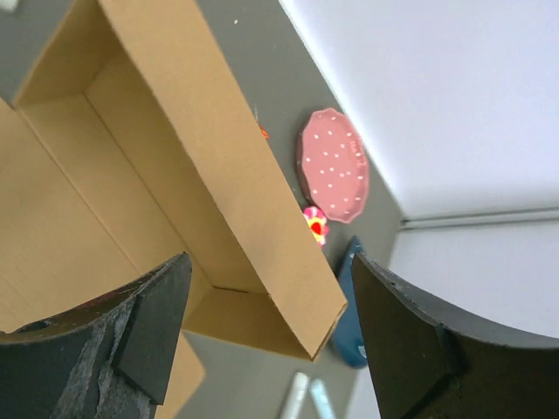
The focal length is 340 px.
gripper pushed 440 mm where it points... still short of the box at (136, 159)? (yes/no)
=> no
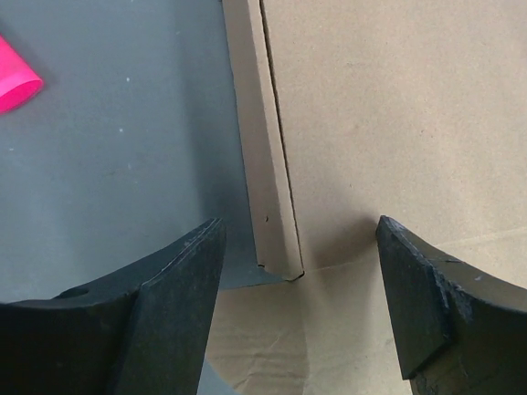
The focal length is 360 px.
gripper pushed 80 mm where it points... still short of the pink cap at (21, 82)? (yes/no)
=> no
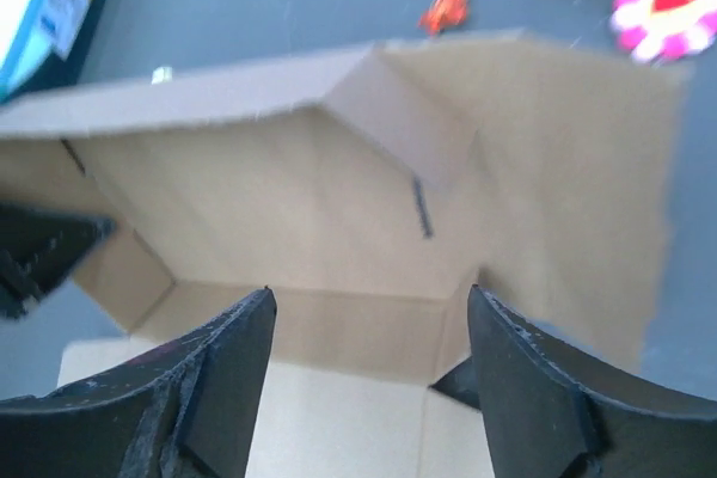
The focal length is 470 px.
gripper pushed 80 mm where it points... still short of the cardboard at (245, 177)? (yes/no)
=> yes
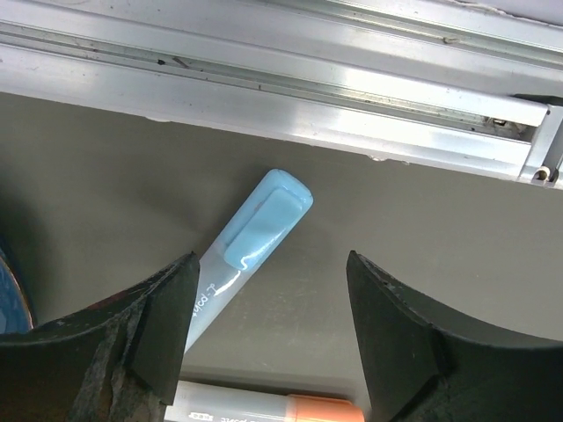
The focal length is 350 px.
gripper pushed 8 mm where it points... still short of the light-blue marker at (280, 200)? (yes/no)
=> yes
